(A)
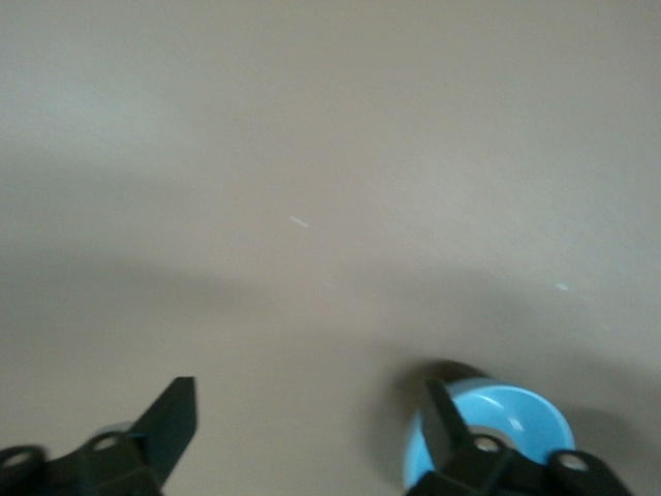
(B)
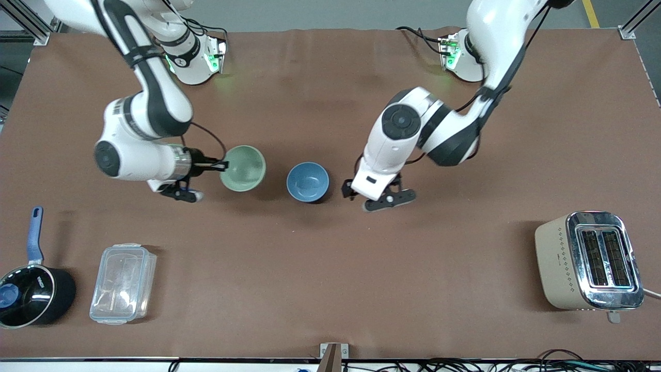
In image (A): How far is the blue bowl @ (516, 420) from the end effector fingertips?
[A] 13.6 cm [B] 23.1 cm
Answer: [B] 23.1 cm
